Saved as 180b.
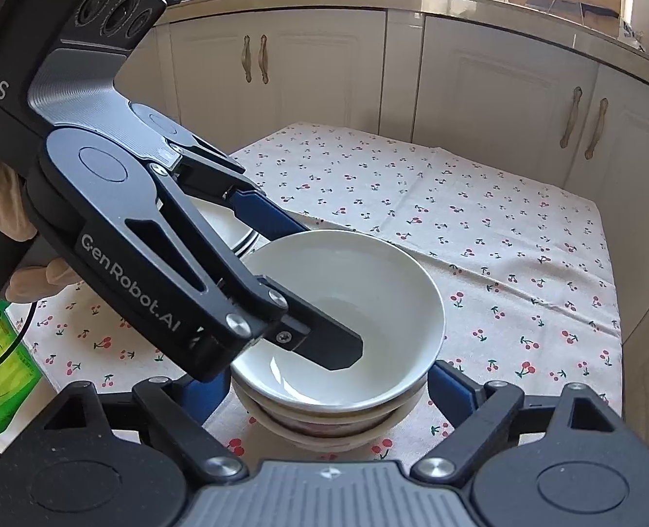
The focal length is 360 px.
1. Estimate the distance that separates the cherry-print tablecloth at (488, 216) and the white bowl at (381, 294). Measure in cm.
approximately 28.4 cm
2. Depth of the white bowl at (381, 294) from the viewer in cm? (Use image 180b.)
approximately 18.4 cm
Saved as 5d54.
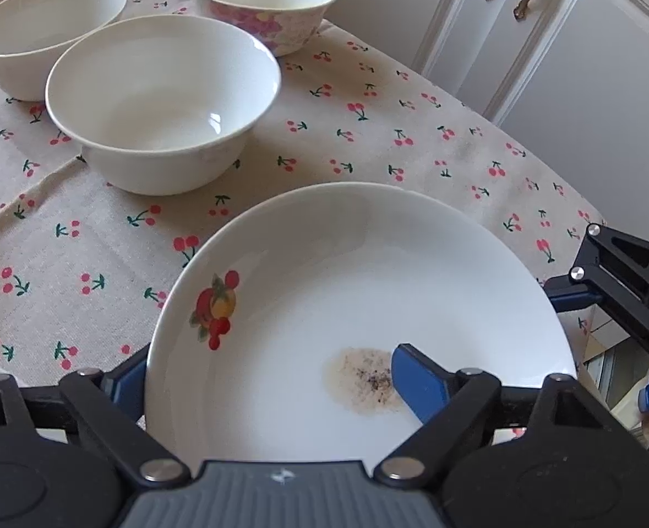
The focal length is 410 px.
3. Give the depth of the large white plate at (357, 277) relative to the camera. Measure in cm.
approximately 17.3 cm
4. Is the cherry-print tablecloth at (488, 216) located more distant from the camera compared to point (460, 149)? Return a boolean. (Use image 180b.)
false
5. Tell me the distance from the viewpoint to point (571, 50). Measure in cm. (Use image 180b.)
approximately 49.0 cm
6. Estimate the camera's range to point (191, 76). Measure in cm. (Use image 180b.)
approximately 100.1 cm
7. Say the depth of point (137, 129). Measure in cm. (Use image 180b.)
approximately 12.7 cm
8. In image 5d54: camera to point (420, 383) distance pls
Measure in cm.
approximately 12.6 cm
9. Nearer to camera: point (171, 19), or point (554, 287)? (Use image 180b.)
point (554, 287)
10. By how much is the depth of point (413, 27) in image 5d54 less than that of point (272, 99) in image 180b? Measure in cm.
31.2 cm
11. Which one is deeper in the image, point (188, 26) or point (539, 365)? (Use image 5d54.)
point (188, 26)
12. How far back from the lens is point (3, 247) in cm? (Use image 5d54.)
approximately 15.1 cm
